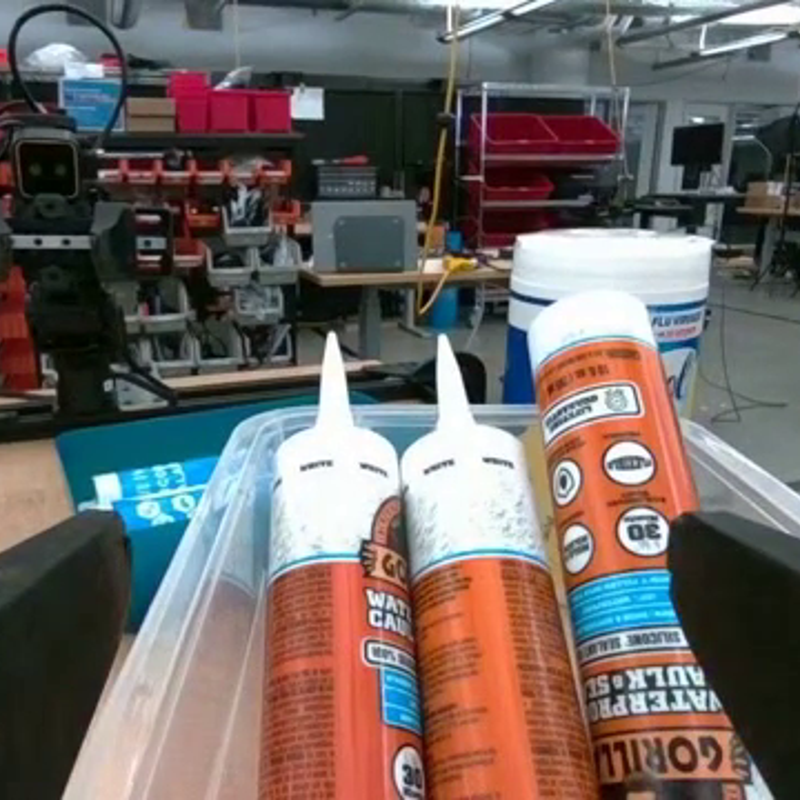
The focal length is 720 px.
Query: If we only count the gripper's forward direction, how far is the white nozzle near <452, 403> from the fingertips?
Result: Roughly 16.3 cm ahead of the tips.
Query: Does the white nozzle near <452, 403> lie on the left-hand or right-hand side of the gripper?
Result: right
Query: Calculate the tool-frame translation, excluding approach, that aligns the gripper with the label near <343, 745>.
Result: Shift 0.7 cm left and 10.0 cm down.
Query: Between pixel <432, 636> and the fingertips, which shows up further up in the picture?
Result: In the picture, the fingertips appear further up.
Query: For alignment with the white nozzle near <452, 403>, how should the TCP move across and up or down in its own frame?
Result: Move 3.6 cm right and 4.1 cm down.
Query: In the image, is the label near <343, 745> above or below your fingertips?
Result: The label near <343, 745> appears below the fingertips in the image.
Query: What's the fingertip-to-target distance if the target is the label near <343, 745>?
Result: Estimated at 11.3 cm.
